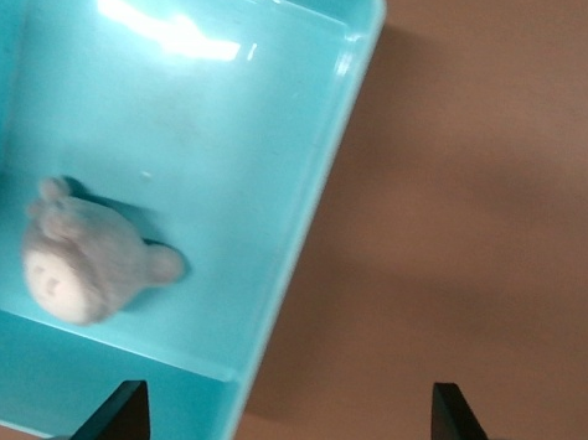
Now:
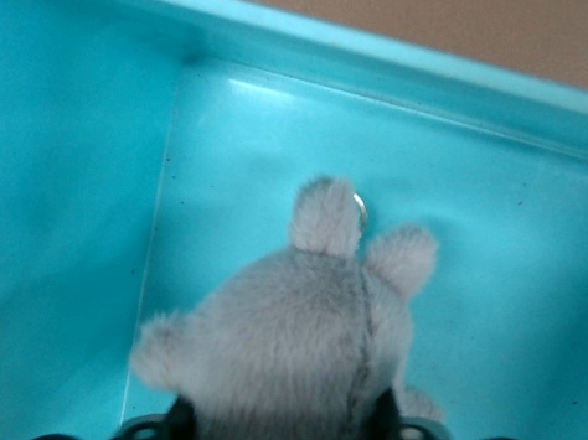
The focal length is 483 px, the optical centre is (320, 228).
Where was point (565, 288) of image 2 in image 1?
[265, 78]
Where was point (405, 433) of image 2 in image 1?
on the gripper
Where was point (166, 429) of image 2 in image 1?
on the gripper
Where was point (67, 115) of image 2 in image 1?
out of view
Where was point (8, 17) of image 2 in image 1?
out of view
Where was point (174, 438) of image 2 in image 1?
on the gripper
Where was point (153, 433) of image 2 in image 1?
on the gripper
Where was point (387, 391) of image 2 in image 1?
on the gripper
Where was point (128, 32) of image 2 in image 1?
out of view
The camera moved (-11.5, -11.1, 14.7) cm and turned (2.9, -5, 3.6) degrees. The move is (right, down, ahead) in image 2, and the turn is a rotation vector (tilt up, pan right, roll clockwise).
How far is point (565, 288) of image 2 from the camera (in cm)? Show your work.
Same point in image 1: (265, 78)
Lens distortion: small
With the camera's turn undone = (265, 78) rotated by (-2.9, 5, -3.6) degrees = (299, 108)
Parallax in x = 299 - 565 = -266 px
Pixels from centre = 299 - 320 = -21 px
Depth = (focal length · move right - pixels from centre · move ahead) / parallax = (483 · (-11.5) - (-21) · 14.7) / (-266) = (-5554.5 - (-308.7)) / (-266) = -5245.8 / (-266) = 19.7 cm
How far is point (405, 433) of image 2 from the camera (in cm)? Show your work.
Same point in image 1: it moves with the camera, so can't triangulate
Depth ≈ 11.6 cm
